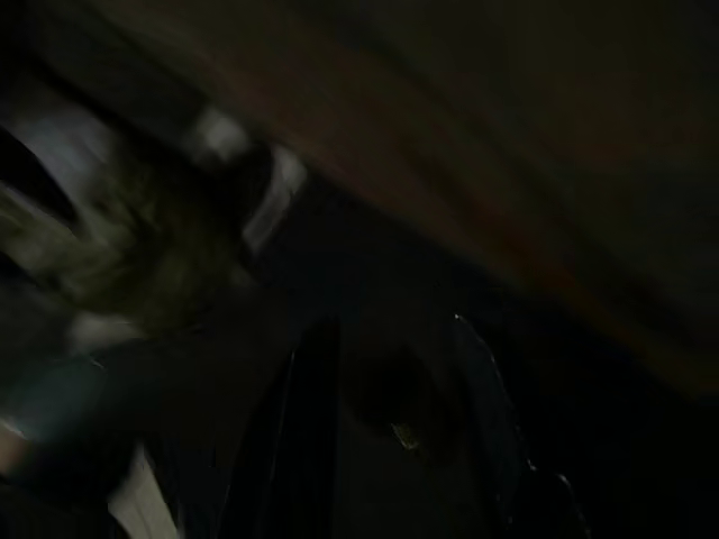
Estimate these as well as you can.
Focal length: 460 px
Prompt: please estimate depth for the surface at (478, 328)
(Unit: mm)
Response: 93 mm.

Prompt: What's the range from the camera to the surface at (481, 359) in mm?
Response: 86 mm.

Prompt: How far is the surface at (481, 359) to the surface at (478, 328) in mm?
Response: 9 mm.

